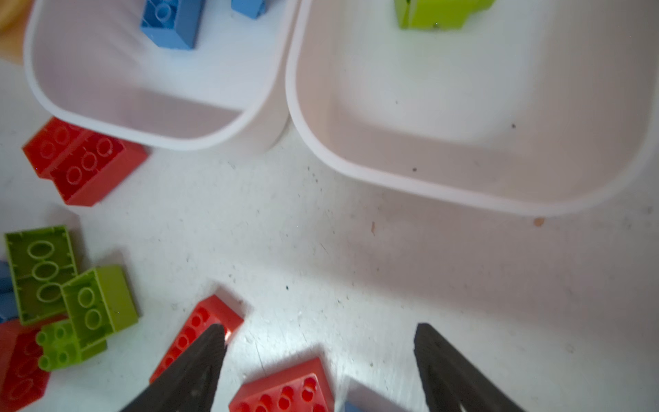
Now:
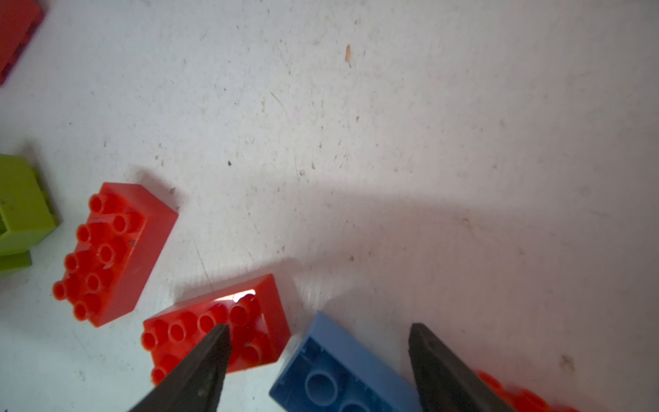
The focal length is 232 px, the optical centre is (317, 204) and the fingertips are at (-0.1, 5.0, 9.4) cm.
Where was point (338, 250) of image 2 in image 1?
[362, 358]
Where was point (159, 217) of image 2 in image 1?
[229, 321]
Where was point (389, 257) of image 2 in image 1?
[397, 365]
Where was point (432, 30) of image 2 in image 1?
[426, 222]
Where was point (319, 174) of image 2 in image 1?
[351, 303]
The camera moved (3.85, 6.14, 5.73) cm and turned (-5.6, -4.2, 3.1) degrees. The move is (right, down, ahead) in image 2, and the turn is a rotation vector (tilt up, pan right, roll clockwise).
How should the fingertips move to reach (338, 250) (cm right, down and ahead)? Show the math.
Match in image 1: (362, 358)
Lens distortion: small, but non-square pixels can throw off triangulation
Depth ≈ 11.0 cm
Right of the camera = (x - centre x) · depth / focal length = (338 - 317) · 11.0 / 232 = 1.0 cm
Down from the camera = (y - centre y) · depth / focal length = (250 - 204) · 11.0 / 232 = 2.2 cm
From the fingertips = (right, down, depth) - fingertips = (1.0, 2.2, 11.0) - (-0.1, 5.0, 9.4) = (1.1, -2.8, 1.6) cm
Between the fingers? no
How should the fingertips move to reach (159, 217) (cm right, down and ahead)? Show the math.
Match in image 1: (229, 321)
Lens distortion: small
With the camera's turn undone = (229, 321) rotated by (5.6, 4.2, -3.1) degrees = (257, 295)
Parallax in x = 257 - 159 = 98 px
Pixels from centre = 257 - 317 = -60 px
Depth = (focal length · move right - pixels from centre · move ahead) / parallax = (232 · 3.85 - (-60) · 5.73) / 98 = (893.2 - (-343.8)) / 98 = 1237 / 98 = 12.6 cm
Right of the camera = (x - centre x) · depth / focal length = (159 - 317) · 12.6 / 232 = -8.6 cm
Down from the camera = (y - centre y) · depth / focal length = (217 - 204) · 12.6 / 232 = 0.7 cm
From the fingertips = (right, down, depth) - fingertips = (-8.6, 0.7, 12.6) - (-0.1, 5.0, 9.4) = (-8.5, -4.3, 3.2) cm
Between the fingers? no
